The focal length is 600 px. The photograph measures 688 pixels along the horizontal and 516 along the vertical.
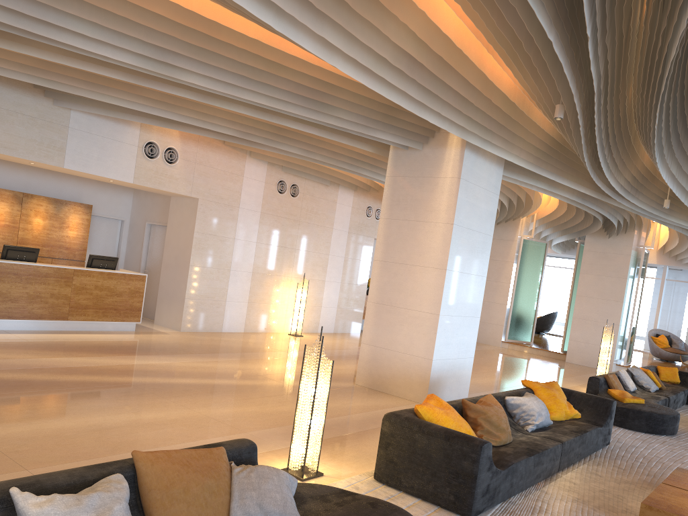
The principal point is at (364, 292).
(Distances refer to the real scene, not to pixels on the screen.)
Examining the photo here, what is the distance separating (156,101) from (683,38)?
686cm

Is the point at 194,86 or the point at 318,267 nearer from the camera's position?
the point at 194,86

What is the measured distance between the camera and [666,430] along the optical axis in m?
8.37

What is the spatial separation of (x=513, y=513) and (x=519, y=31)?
3.74 metres

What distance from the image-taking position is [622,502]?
525 centimetres

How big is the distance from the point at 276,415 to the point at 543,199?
38.5 ft

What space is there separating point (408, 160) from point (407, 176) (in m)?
0.23

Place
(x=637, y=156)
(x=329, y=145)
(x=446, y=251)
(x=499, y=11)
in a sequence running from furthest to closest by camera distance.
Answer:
(x=329, y=145)
(x=637, y=156)
(x=446, y=251)
(x=499, y=11)

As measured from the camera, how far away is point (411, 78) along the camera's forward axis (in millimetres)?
6196

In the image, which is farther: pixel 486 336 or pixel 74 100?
pixel 486 336

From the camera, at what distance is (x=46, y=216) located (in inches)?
449

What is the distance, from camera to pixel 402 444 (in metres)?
4.70

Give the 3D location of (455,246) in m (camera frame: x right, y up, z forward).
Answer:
(1.26, 0.63, 8.20)

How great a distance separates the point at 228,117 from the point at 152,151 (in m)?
2.28

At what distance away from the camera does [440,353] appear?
828 centimetres

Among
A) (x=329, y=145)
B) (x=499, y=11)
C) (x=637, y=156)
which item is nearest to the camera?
(x=499, y=11)

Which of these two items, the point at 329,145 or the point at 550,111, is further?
the point at 329,145

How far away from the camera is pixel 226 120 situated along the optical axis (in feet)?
30.1

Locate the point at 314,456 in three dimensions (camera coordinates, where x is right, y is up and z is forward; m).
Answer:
(-0.41, -1.32, 4.78)

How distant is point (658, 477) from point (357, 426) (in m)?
3.21

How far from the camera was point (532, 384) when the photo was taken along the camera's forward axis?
7133 millimetres

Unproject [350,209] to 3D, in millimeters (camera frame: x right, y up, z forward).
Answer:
(-361, 2105, 15092)

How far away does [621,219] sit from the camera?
1317 centimetres
